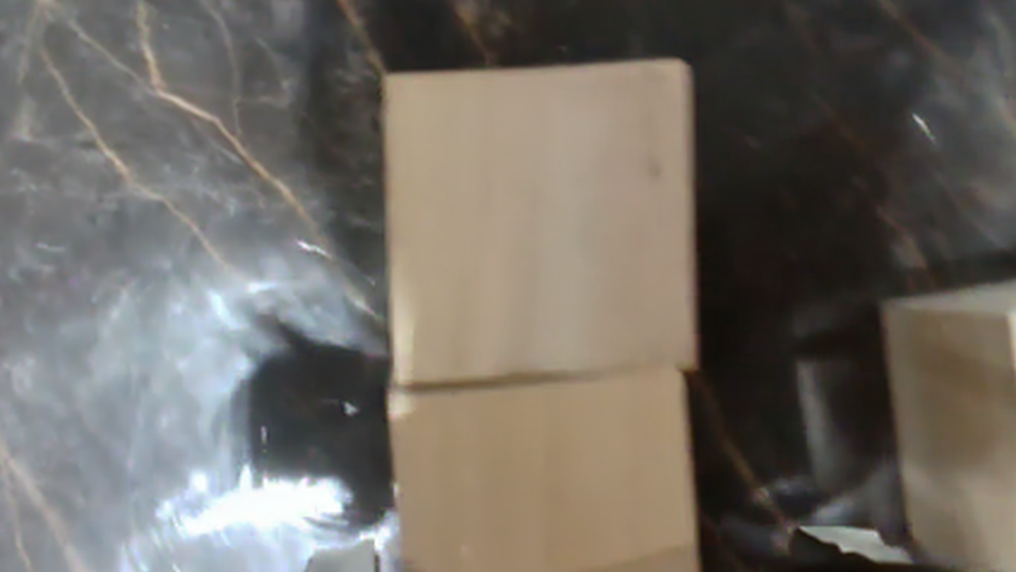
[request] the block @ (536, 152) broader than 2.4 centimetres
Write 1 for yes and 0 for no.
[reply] 1
